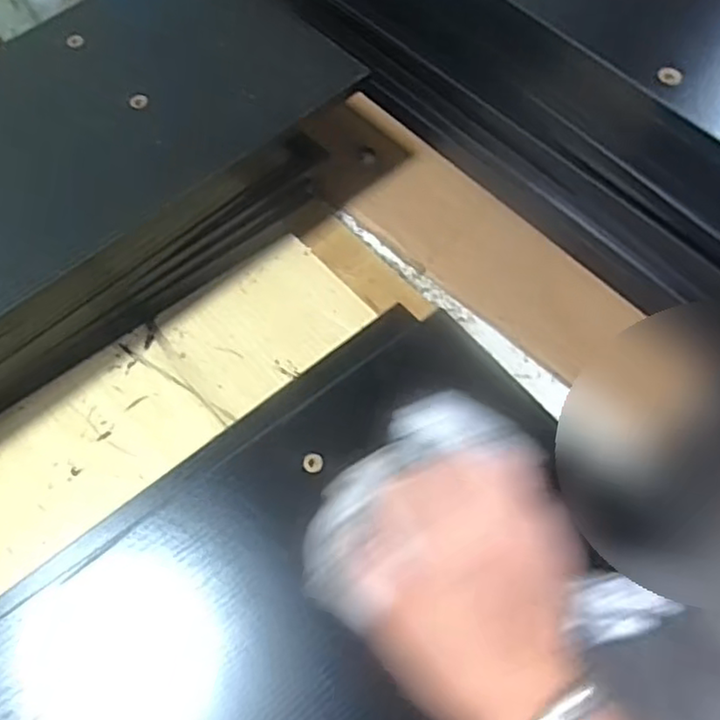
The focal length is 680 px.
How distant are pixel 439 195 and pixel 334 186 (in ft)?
0.349

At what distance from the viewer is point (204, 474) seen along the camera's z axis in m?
0.431

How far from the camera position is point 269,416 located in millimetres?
453

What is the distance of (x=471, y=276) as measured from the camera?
58.1 cm

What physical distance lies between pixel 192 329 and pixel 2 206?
6.49 inches

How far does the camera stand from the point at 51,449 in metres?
0.481

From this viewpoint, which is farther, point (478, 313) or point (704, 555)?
point (704, 555)

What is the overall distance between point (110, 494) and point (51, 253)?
6.82 inches

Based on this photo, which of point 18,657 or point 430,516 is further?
point 18,657

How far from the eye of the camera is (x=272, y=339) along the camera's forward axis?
0.533 m

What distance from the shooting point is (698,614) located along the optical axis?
1287mm

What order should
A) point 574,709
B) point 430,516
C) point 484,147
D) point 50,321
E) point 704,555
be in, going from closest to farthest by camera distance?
1. point 574,709
2. point 430,516
3. point 50,321
4. point 484,147
5. point 704,555

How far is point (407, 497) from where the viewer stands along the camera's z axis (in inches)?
13.82

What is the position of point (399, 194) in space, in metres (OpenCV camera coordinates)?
(0.033, -0.146, 0.611)

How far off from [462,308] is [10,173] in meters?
0.361

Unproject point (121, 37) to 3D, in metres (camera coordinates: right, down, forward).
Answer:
(-0.184, -0.248, 0.508)

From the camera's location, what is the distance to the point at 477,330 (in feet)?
1.862

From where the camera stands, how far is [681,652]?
1.286 metres

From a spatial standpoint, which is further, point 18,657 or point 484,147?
point 484,147

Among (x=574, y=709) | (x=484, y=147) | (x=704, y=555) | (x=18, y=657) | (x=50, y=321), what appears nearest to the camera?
(x=574, y=709)

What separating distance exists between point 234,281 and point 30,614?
292mm

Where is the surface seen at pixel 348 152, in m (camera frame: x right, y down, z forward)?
(-0.013, -0.199, 0.656)

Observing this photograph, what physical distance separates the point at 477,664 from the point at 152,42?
1.562 feet
